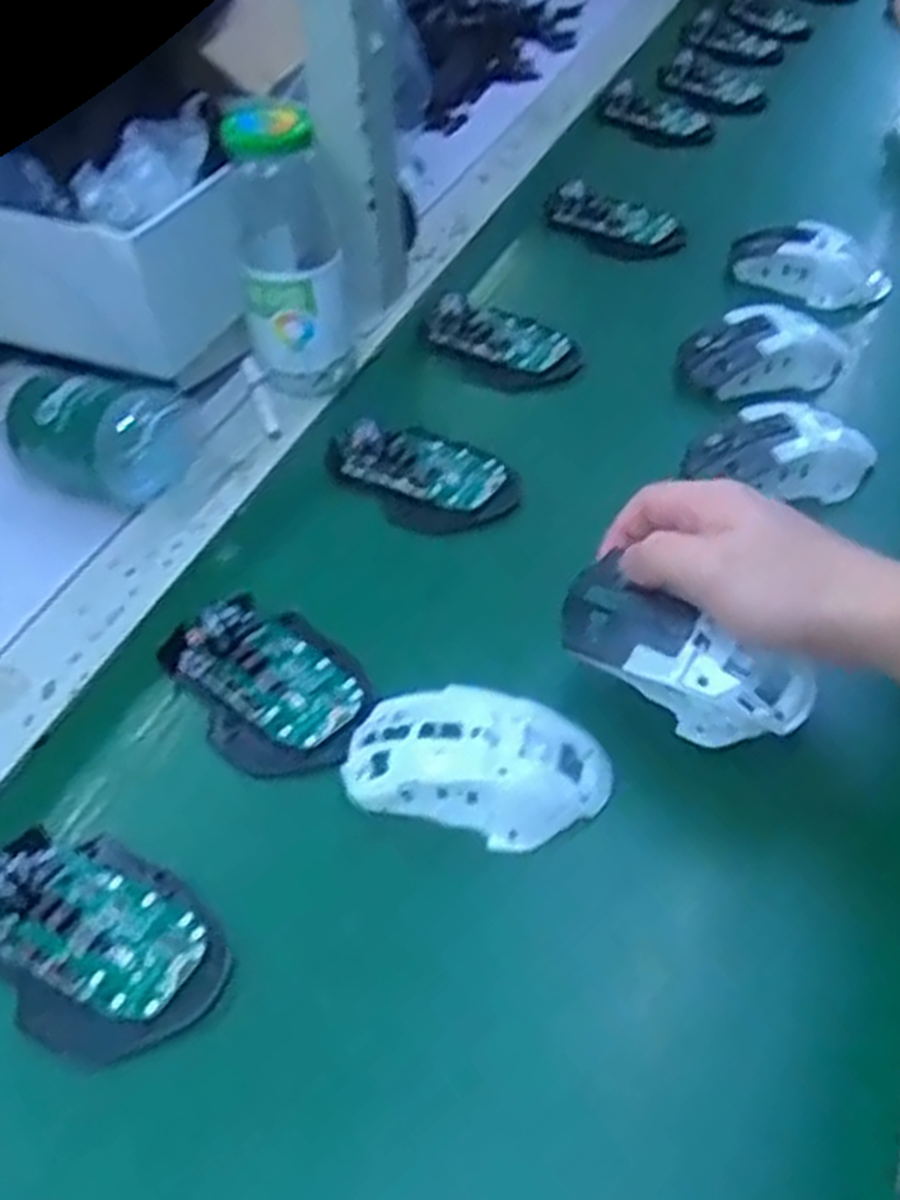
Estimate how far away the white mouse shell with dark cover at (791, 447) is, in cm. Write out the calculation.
Endpoints: (695, 442), (863, 483)
Real size ~ 10.2 cm
Size in pixels = sqrt((863 - 695)**2 + (483 - 442)**2) = 173 px
Focal length ~ 1090 px
Distance = focal length * real size / size in pixels = 1090 * 10.2 / 173 = 64.3 cm
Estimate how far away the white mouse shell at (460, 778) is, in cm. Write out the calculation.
Endpoints: (356, 729), (604, 807)
Real size ~ 11.5 cm
Size in pixels = sqrt((604 - 356)**2 + (807 - 729)**2) = 260 px
Distance = focal length * real size / size in pixels = 1090 * 11.5 / 260 = 48.2 cm
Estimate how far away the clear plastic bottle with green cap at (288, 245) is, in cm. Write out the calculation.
Endpoints: (268, 97), (309, 396)
Real size ~ 18.1 cm
Size in pixels = sqrt((309 - 268)**2 + (396 - 97)**2) = 302 px
Distance = focal length * real size / size in pixels = 1090 * 18.1 / 302 = 65.3 cm
